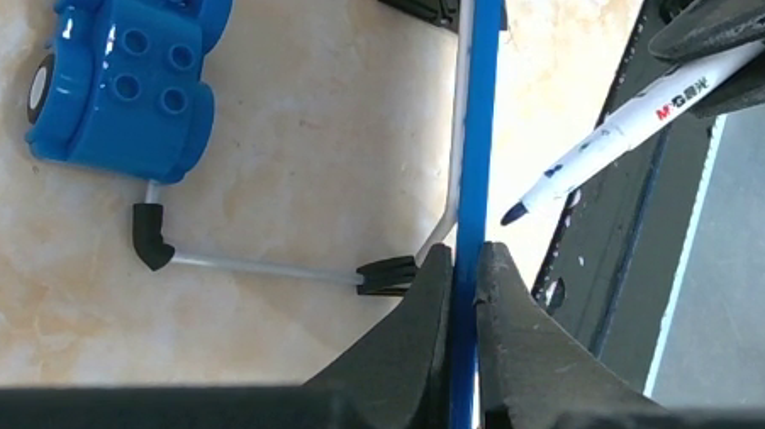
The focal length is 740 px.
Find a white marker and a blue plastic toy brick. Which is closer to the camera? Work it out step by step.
White marker: pixel (674, 94), depth ≈ 17.5 cm
Blue plastic toy brick: pixel (119, 97), depth ≈ 23.6 cm
Depths: 17.5 < 23.6
Closer to the camera: white marker
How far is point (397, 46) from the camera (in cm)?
37.7
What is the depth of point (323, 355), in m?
0.324
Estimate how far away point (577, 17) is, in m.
0.493
